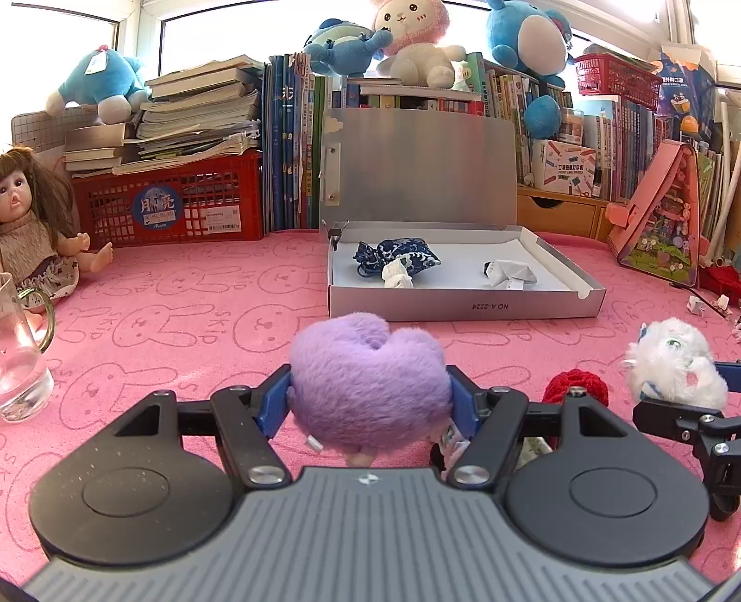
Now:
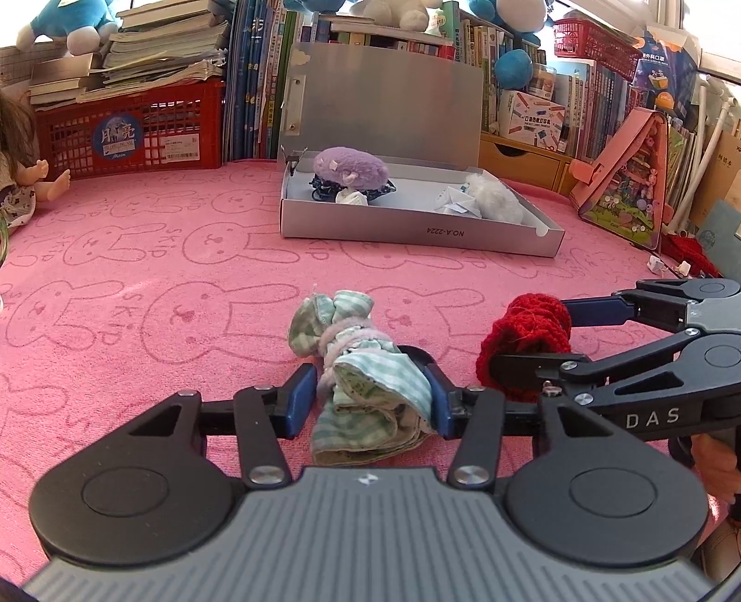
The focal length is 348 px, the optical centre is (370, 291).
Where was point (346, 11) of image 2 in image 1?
[373, 71]
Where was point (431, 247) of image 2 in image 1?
[477, 322]
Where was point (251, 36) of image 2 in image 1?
[282, 105]
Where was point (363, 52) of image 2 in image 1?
[394, 115]
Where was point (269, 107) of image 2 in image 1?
[307, 176]
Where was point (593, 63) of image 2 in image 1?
[617, 98]
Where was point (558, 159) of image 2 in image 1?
[594, 205]
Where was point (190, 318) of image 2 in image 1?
hidden
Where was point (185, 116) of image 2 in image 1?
[224, 188]
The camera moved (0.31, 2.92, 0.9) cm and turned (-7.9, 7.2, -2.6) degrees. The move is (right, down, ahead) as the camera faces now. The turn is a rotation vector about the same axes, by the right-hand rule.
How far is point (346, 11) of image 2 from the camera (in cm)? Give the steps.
In image 1: (373, 71)
Lens distortion: too large to triangulate
Depth: about 49.5 cm
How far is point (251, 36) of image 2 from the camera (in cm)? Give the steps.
In image 1: (282, 105)
Lens distortion: too large to triangulate
Depth: about 39.4 cm
